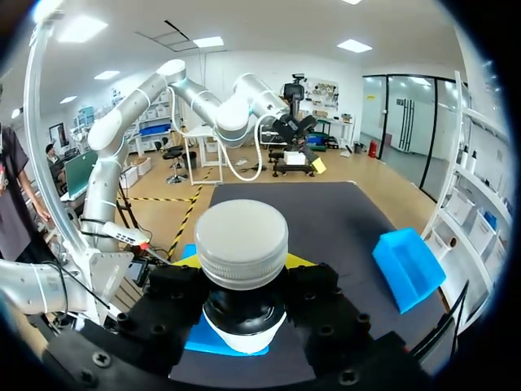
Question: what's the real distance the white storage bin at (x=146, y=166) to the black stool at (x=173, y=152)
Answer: about 85.1 centimetres

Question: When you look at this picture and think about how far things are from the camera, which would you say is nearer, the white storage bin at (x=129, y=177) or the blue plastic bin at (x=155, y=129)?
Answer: the white storage bin

